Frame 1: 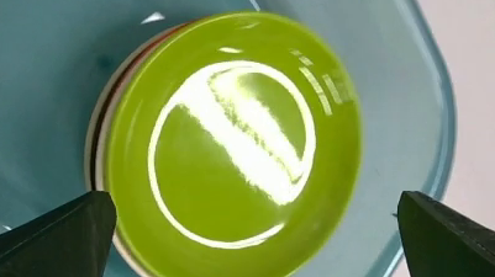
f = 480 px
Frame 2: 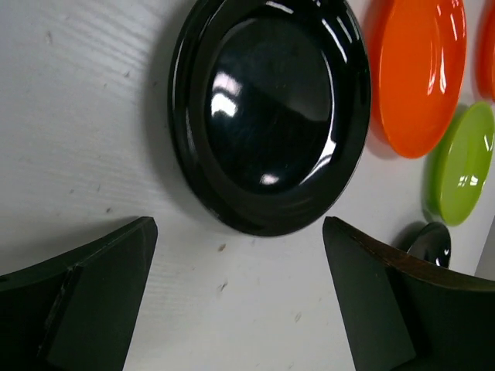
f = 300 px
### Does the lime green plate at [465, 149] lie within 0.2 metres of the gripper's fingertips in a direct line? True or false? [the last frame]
False.

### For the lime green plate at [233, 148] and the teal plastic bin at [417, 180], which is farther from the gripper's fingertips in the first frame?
teal plastic bin

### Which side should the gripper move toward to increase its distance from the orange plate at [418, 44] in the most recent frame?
left

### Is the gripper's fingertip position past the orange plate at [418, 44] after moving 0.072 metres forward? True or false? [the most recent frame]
False.

